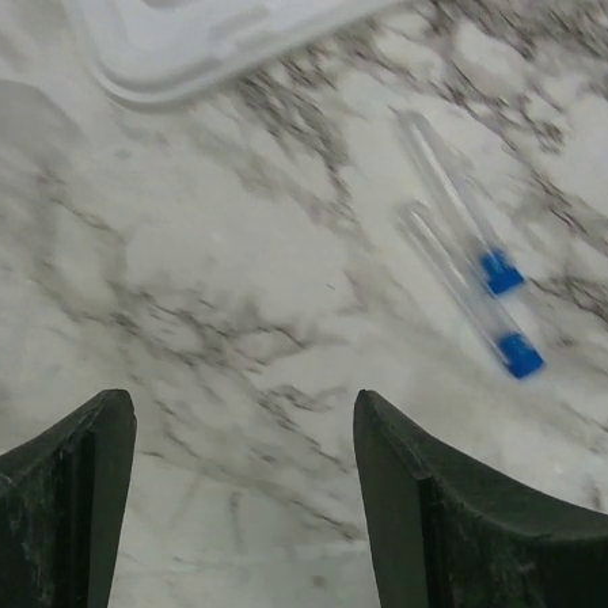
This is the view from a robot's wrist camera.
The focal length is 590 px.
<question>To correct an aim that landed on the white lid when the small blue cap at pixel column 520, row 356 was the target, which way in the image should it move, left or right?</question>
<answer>right</answer>
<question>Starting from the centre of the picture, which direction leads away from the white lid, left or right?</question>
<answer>right</answer>
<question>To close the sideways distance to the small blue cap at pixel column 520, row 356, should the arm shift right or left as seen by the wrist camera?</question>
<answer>right</answer>
